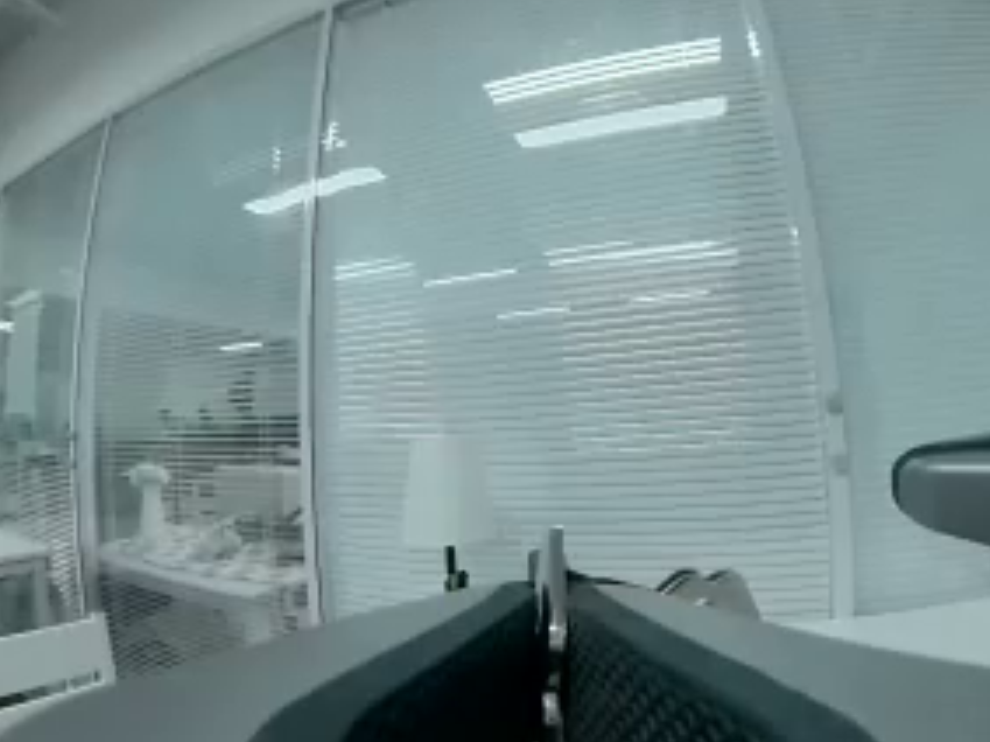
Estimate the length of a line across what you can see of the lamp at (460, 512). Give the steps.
True size ≈ 14.7 cm
Endpoints: (404, 512), (495, 512)
Size in pixels = 495 − 404 = 91 px
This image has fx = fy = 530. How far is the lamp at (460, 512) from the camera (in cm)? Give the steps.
Distance from the camera = focal length × true size ÷ size in pixels = 530 × 14.7 ÷ 91 = 85.6 cm
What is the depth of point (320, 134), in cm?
129.2
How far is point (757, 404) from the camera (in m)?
0.922
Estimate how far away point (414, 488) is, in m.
0.823
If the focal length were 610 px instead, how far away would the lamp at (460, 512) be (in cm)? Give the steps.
Distance from the camera = focal length × true size ÷ size in pixels = 610 × 14.7 ÷ 91 = 98.5 cm
